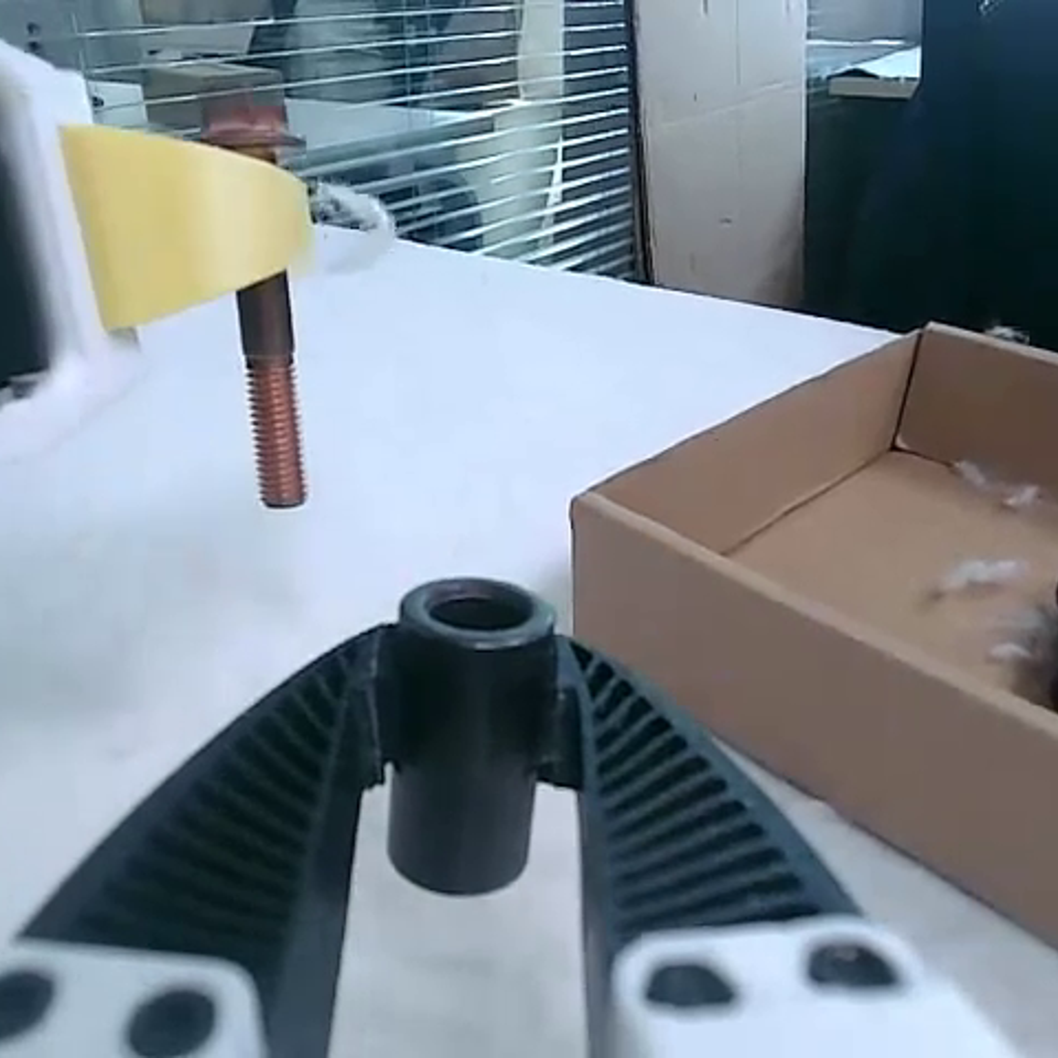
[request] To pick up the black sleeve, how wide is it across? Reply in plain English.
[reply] The physical width of the black sleeve comes out to 2.1cm.
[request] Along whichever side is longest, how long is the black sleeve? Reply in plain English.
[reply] The estimate for the length of the black sleeve is 4.0cm.
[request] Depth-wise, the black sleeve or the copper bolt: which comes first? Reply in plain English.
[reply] Checking the black sleeve against the copper bolt, the one with less depth is the black sleeve.
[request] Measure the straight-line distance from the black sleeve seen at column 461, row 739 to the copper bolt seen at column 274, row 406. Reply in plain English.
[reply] A straight line from the black sleeve to the copper bolt would be 9.4cm long.
